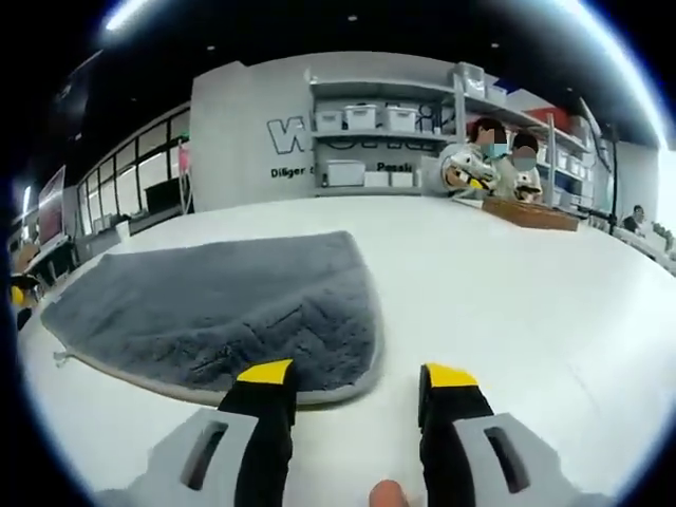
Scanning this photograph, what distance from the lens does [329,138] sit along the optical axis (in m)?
2.34

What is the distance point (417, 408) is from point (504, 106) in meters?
2.99

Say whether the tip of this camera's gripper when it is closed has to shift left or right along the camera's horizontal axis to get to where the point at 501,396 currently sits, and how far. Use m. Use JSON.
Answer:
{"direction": "right", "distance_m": 0.081}

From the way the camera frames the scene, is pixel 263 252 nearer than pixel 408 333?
No

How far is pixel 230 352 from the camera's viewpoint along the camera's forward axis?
0.399 feet

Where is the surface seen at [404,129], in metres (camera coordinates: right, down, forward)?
(0.519, -1.262, 1.795)

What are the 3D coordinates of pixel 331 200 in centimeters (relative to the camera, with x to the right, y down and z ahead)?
(-7.4, -26.1, 90.2)

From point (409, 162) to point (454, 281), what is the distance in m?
2.66

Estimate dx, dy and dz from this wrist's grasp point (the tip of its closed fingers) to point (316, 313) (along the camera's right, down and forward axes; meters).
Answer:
(-0.034, -0.020, 0.027)

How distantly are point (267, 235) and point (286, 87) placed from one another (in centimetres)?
274.8

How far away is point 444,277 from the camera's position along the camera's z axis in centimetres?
24.4

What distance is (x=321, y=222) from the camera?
1.723 feet

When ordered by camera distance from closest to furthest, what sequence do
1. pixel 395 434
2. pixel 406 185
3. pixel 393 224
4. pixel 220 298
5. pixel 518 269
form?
pixel 395 434, pixel 220 298, pixel 518 269, pixel 393 224, pixel 406 185

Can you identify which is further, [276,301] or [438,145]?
[438,145]

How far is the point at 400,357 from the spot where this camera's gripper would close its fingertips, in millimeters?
28

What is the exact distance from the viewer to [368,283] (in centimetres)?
19.9

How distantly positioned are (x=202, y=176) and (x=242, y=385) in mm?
3146

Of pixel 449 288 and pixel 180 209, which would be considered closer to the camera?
pixel 449 288

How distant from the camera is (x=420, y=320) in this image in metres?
0.17

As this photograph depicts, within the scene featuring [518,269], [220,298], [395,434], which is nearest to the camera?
[395,434]

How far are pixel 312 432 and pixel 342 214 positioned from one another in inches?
21.99

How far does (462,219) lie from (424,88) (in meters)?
2.03

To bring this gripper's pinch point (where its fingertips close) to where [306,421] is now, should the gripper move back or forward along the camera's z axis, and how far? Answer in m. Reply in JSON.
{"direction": "back", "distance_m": 0.032}

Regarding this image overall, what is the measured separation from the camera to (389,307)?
19.6 centimetres

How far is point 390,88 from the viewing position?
5.781ft

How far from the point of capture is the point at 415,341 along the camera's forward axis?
6.00 inches

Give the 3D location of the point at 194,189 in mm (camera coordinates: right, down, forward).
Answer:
(-2050, -977, 2340)
